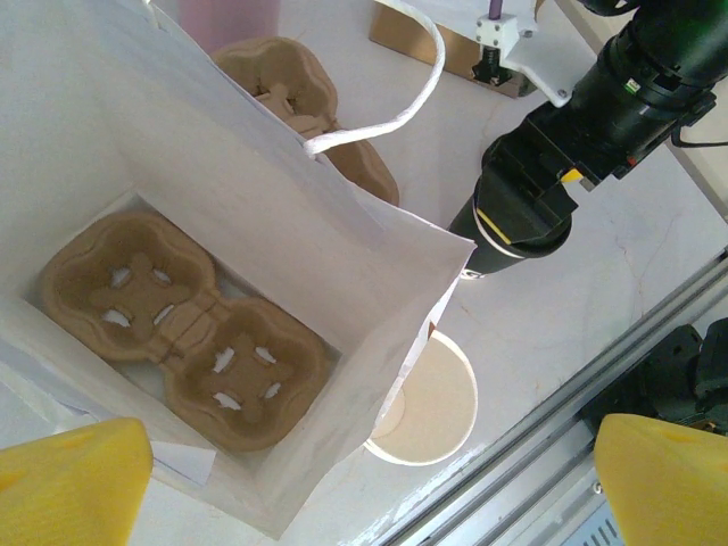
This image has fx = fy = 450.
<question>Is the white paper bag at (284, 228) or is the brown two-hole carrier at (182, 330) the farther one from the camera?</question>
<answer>The brown two-hole carrier.</answer>
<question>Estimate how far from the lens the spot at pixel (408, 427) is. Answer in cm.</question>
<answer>About 36.4cm.</answer>
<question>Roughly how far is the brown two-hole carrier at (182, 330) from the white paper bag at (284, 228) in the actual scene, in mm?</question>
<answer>About 145mm.</answer>
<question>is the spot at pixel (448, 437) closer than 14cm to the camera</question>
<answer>No.</answer>
